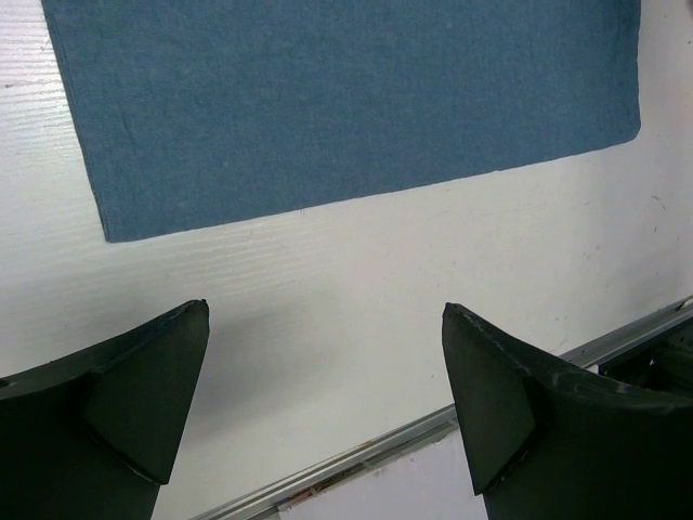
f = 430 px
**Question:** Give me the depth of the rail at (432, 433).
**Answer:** 39.0 centimetres.

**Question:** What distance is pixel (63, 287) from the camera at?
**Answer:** 24.2 centimetres.

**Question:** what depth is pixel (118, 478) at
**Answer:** 9.2 centimetres.

